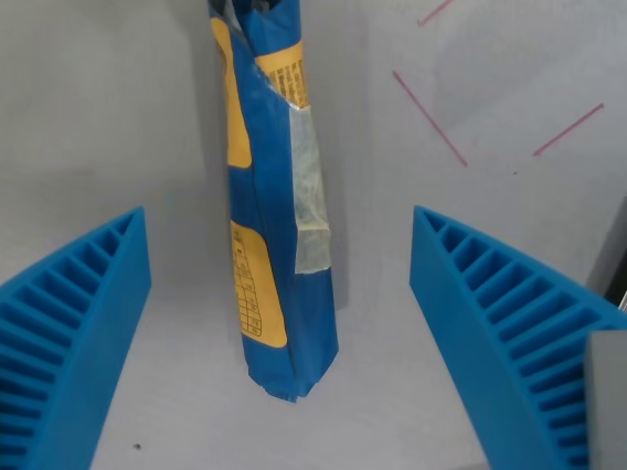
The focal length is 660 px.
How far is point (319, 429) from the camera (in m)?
0.297
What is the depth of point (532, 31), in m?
0.228
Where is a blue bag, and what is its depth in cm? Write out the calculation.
Pixel: (277, 198)
Edges: (229, 192), (321, 183)
Size in the image = sqrt((321 - 229)^2 + (192 - 183)^2) = 92 px
Physical size ≈ 3.2 cm
Depth = focal length * physical size / size in the image = 660 * 3.2 / 92 = 23.0 cm
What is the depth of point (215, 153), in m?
0.245
